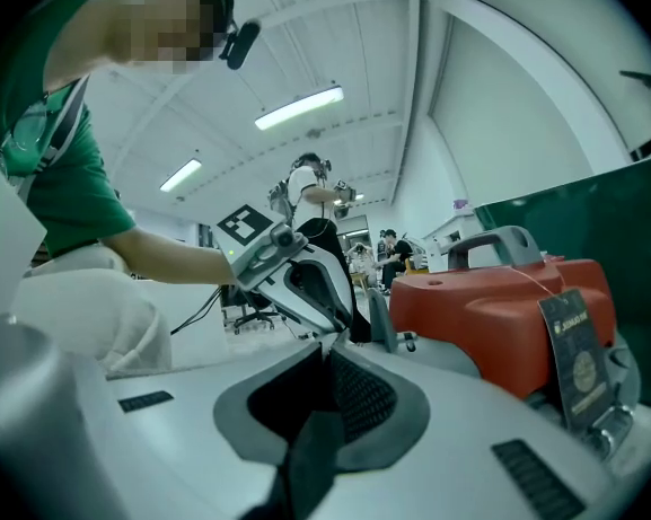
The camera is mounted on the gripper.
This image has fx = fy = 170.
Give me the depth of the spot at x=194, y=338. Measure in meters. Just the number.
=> 0.872
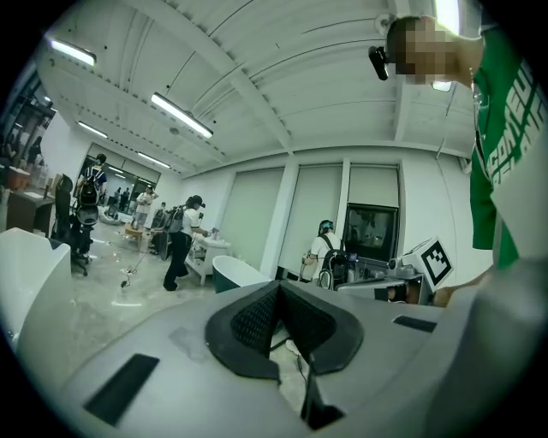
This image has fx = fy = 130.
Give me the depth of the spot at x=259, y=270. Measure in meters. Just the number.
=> 2.186
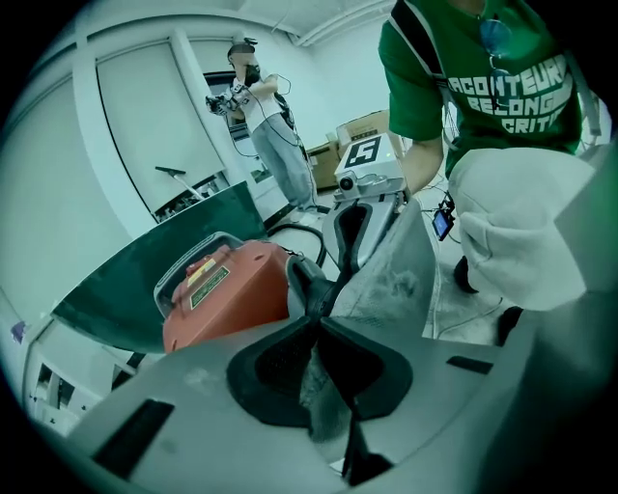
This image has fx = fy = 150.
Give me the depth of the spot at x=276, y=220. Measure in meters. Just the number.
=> 1.542
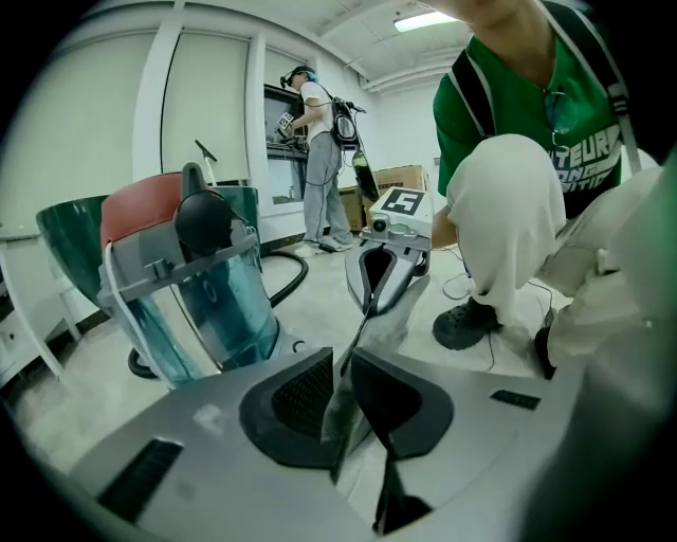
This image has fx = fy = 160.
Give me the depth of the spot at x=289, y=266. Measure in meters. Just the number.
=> 1.065
